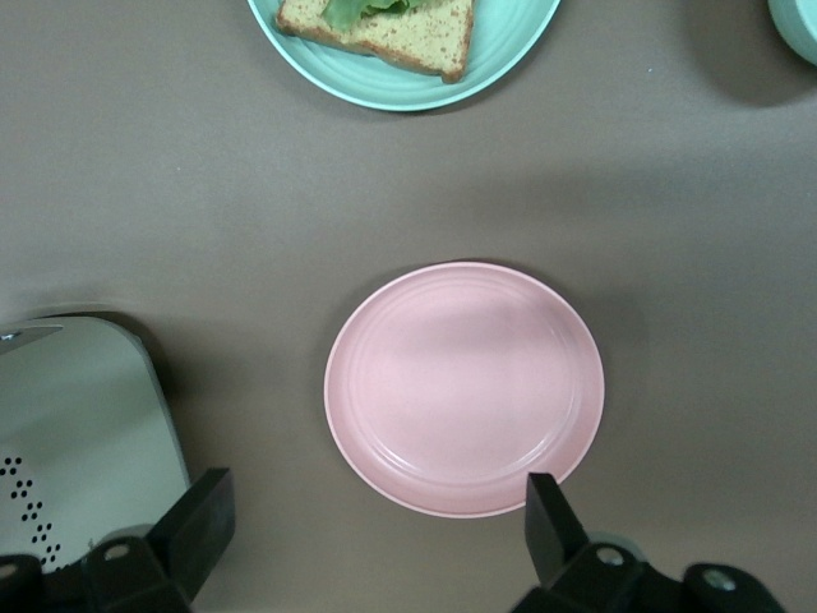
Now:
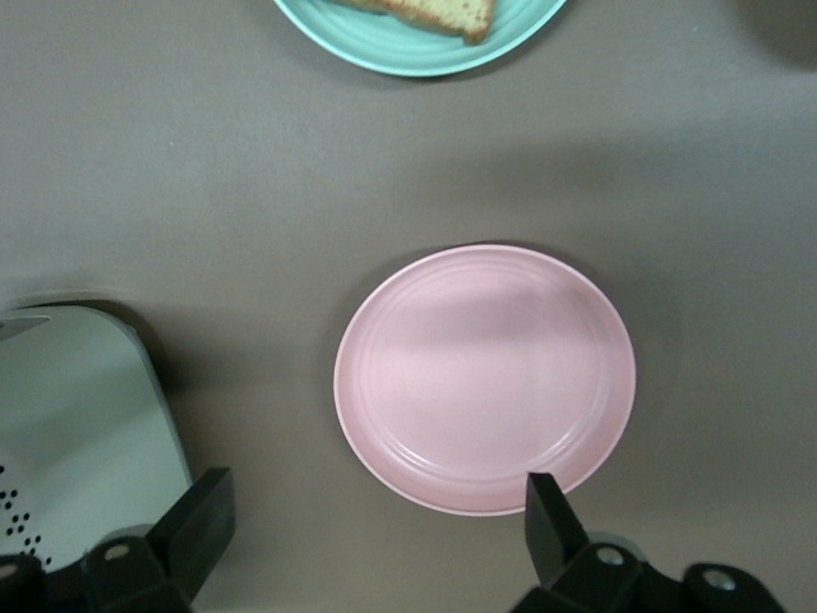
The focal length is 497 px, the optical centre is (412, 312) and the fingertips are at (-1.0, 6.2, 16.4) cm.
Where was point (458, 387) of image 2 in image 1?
[441, 395]
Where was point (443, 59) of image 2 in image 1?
[424, 95]
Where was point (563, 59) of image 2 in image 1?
[533, 96]
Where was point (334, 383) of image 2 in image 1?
[325, 390]
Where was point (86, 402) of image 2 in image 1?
[94, 405]
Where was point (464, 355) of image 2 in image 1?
[446, 364]
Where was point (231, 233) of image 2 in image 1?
[231, 250]
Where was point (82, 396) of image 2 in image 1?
[90, 399]
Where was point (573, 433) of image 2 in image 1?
[549, 439]
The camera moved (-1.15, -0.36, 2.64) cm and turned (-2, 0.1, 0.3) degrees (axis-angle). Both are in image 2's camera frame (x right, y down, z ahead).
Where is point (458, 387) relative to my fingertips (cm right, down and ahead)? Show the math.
Same point in image 1: (441, 395)
Lens distortion: small
Corrected for the turn = (441, 395) rotated by (2, -0.1, -0.3) degrees = (440, 377)
Parallax in x = 440 − 458 = -18 px
Pixels from centre = 440 − 412 = 28 px
Depth = (focal length × move right − pixels from centre × move ahead) ÷ parallax = (497 × (-1.15) − 28 × 2.64) ÷ (-18) = (-571.55 − 73.92) ÷ (-18) = -645.47 ÷ (-18) = 35.9 cm
Right of the camera = (x − centre x) × depth ÷ focal length = (458 − 412) × 35.9 ÷ 497 = 3.3 cm
Down from the camera = (y − centre y) × depth ÷ focal length = (387 − 312) × 35.9 ÷ 497 = 5.4 cm
Offset = (right, down, depth) − fingertips = (3.3, 5.4, 35.9) − (-1.0, 6.2, 16.4) = (4.3, -0.8, 19.5) cm
Between the fingers? no
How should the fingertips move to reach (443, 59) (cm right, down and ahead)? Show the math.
Same point in image 1: (424, 95)
Lens distortion: small
Corrected for the turn = (424, 95) rotated by (2, -0.1, -0.3) degrees = (422, 74)
Parallax in x = 422 − 443 = -21 px
Pixels from centre = 422 − 412 = 10 px
Depth = (focal length × move right − pixels from centre × move ahead) ÷ parallax = (497 × (-1.15) − 10 × 2.64) ÷ (-21) = (-571.55 − 26.4) ÷ (-21) = -597.95 ÷ (-21) = 28.5 cm
Right of the camera = (x − centre x) × depth ÷ focal length = (443 − 412) × 28.5 ÷ 497 = 1.8 cm
Down from the camera = (y − centre y) × depth ÷ focal length = (59 − 312) × 28.5 ÷ 497 = -14.5 cm
Offset = (right, down, depth) − fingertips = (1.8, -14.5, 28.5) − (-1.0, 6.2, 16.4) = (2.8, -20.7, 12.1) cm
Between the fingers? no
